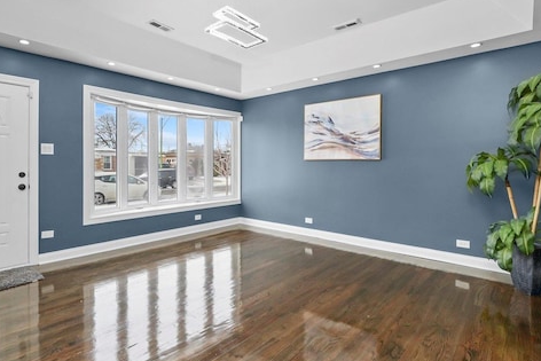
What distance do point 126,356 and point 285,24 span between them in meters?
3.97

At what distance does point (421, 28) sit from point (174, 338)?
14.0 ft

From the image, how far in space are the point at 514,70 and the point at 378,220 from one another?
2.49 meters

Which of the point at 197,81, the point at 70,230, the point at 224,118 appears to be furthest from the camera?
the point at 224,118

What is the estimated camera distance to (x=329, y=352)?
2.32 metres

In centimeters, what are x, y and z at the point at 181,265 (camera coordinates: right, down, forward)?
(-114, 107, 402)

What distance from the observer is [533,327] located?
2.79 meters

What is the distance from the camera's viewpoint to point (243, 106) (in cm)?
661

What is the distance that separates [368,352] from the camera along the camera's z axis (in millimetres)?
2341

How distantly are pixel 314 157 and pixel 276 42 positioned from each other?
6.52 feet

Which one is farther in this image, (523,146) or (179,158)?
(179,158)

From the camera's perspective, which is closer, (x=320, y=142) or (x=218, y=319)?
(x=218, y=319)

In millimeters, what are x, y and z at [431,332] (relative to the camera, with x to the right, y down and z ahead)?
(1225, 1166, 2641)

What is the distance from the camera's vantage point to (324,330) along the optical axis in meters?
2.61

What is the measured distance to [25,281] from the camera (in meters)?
3.30

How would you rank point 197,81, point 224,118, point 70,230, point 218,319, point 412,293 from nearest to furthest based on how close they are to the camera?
point 218,319 < point 412,293 < point 70,230 < point 197,81 < point 224,118

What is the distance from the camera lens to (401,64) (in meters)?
4.49

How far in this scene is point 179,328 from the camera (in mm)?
2548

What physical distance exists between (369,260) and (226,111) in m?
3.78

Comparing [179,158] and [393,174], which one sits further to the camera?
[179,158]

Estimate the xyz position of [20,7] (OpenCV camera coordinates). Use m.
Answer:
(-2.65, -1.83, 3.08)

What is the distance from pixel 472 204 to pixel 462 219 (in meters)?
0.23

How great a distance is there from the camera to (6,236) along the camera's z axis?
3.59 m
